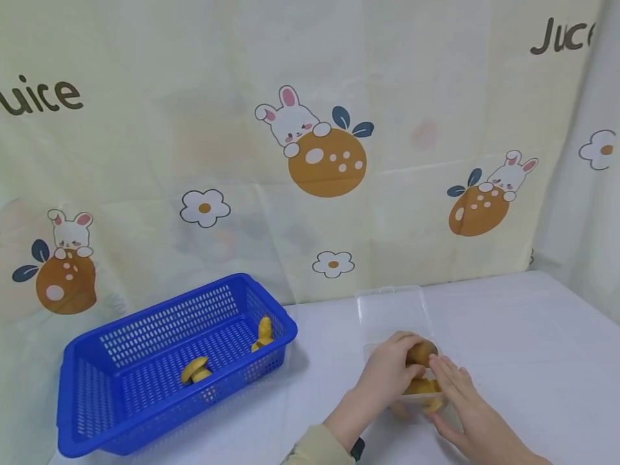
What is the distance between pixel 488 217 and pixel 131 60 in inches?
27.47

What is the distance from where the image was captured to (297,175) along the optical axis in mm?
553

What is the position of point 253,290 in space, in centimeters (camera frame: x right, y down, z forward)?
(-11.9, 13.7, 68.3)

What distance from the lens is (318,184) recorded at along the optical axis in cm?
56.4

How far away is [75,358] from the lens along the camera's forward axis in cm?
55.8

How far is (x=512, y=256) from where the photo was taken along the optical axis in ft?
2.42

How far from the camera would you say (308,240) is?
25.24 inches

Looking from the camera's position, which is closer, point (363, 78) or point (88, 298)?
point (363, 78)

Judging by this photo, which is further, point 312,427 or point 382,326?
point 382,326

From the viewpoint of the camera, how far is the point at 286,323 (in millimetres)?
576

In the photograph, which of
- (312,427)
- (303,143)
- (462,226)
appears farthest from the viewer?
(462,226)

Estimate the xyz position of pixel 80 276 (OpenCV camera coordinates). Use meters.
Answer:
(-0.423, 0.091, 0.615)

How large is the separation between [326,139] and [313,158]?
3.9cm

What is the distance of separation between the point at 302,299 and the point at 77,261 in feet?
1.48

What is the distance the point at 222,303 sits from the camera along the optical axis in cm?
73.1

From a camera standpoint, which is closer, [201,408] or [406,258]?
[201,408]

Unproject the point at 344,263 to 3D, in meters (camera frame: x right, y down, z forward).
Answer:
(0.074, 0.075, 0.680)

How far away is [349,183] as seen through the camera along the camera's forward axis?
56.3cm

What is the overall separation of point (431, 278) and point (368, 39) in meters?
0.56

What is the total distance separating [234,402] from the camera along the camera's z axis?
552mm

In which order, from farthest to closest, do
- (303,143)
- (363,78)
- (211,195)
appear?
(211,195)
(303,143)
(363,78)

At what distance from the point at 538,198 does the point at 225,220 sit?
651 millimetres

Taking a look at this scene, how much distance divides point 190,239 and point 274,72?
1.228ft
